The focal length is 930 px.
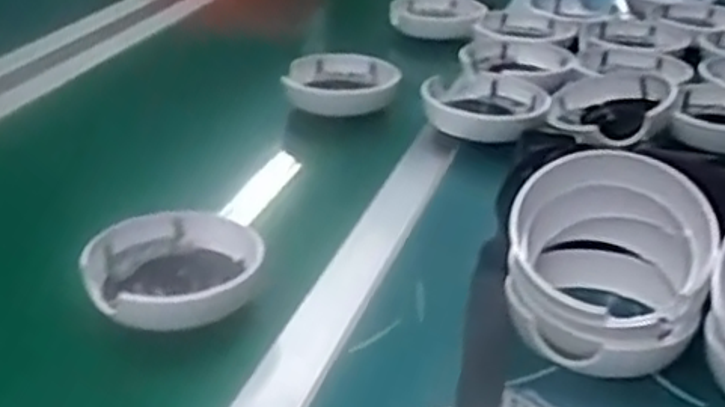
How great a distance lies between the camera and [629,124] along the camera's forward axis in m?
0.847

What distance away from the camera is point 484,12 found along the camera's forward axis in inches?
44.68

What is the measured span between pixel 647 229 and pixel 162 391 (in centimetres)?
61.6

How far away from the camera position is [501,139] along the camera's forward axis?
86.0cm

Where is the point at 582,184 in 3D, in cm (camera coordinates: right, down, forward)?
(14.3, -1.2, 61.5)

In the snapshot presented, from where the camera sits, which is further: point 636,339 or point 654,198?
point 654,198

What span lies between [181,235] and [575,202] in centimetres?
27.1

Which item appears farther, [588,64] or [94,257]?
[588,64]

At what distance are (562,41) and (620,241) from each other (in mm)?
476

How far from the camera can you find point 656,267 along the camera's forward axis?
63.8 centimetres

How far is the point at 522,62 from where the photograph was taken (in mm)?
1014

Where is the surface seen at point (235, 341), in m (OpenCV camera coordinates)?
(-0.144, 0.157, 1.052)

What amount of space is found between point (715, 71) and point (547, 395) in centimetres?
55.5

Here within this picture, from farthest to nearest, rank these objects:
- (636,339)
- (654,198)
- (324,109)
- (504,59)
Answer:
1. (504,59)
2. (324,109)
3. (654,198)
4. (636,339)

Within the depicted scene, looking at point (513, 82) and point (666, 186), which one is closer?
point (666, 186)

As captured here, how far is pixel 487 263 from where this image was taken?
0.653 m

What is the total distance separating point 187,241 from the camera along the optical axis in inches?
25.72

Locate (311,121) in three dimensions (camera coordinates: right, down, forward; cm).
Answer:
(-5.2, -8.2, 93.2)

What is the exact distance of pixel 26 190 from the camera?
3.421ft

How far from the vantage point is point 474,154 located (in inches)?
33.79

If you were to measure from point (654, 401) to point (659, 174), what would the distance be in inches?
5.76

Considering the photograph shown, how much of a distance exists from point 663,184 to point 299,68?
0.474 meters

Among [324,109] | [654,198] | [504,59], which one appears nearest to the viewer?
[654,198]
